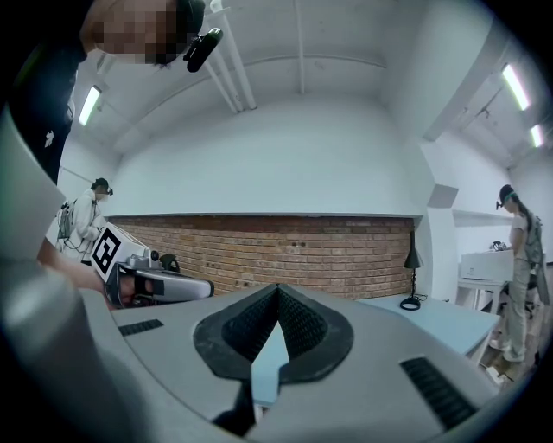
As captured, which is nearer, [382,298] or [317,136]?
[382,298]

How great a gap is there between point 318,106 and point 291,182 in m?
1.091

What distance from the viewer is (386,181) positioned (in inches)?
35.04

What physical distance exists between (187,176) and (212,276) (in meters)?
1.079

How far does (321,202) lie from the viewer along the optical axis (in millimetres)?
937

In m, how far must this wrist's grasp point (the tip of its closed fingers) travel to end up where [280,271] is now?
0.959

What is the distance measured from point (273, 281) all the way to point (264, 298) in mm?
995

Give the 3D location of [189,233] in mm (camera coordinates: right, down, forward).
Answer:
(-927, 141, 1208)

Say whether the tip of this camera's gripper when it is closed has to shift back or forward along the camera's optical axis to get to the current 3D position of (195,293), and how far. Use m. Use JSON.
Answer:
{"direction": "forward", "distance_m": 0.035}

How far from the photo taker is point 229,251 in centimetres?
109.6

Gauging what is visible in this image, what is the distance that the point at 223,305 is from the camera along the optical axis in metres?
0.065

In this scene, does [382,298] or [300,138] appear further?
[300,138]

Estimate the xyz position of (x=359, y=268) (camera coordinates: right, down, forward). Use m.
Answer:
(0.651, 0.391, 0.903)

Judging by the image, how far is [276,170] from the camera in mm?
1058

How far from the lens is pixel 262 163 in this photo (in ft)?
3.606

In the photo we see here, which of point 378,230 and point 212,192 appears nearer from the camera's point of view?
point 378,230

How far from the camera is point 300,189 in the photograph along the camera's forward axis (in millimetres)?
986

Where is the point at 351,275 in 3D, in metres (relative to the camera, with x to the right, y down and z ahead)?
(0.583, 0.442, 0.901)

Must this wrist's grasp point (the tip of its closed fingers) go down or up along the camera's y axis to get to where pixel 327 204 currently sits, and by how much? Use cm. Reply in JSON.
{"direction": "up", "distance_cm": 16.6}

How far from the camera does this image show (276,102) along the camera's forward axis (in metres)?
1.303

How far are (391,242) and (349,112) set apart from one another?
1.441 metres

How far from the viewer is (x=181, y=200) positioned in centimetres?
116.4

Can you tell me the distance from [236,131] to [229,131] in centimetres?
9.9

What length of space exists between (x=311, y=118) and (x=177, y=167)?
5.457 feet

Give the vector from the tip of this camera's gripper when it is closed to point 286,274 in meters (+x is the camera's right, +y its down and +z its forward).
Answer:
(0.076, 0.384, 0.876)
